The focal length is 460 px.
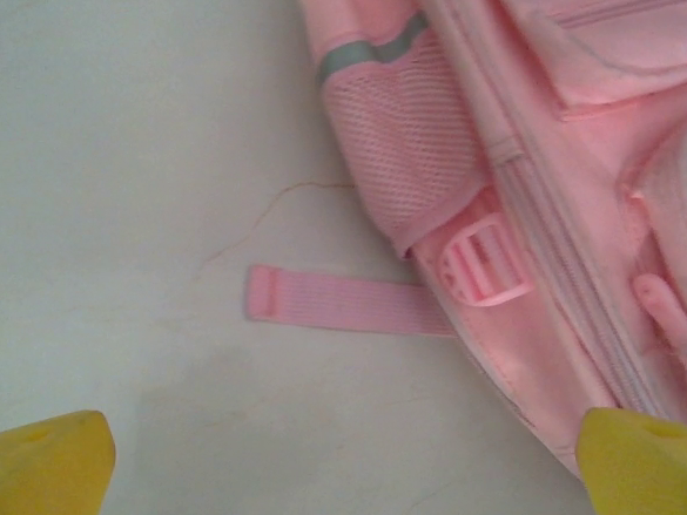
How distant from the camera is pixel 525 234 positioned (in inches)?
6.66

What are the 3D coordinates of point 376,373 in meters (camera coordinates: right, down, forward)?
(0.016, 0.057, 0.226)

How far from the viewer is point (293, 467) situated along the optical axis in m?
0.207

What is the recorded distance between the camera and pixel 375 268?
23.9 cm

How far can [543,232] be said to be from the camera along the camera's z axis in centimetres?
16.6

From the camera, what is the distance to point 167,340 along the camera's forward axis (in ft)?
0.675

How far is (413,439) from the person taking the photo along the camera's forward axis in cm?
22.3

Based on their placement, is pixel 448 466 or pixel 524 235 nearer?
pixel 524 235

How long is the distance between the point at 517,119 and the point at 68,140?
0.652ft

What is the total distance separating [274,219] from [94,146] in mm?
92

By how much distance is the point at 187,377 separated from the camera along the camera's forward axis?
204 millimetres

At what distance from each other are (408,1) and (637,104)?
0.103 metres

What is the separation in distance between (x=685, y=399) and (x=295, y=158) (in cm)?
19.7

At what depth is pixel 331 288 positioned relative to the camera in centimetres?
22.8

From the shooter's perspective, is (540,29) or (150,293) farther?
(150,293)

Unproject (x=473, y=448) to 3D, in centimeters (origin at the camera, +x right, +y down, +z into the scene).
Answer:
(6.5, 9.6, 22.9)

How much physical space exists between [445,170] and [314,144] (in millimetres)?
81

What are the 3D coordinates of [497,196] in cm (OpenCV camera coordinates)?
(6.0, -2.4, 18.1)

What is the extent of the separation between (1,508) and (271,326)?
155 mm

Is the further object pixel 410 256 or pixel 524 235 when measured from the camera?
pixel 410 256

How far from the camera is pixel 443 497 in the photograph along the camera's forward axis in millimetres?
220
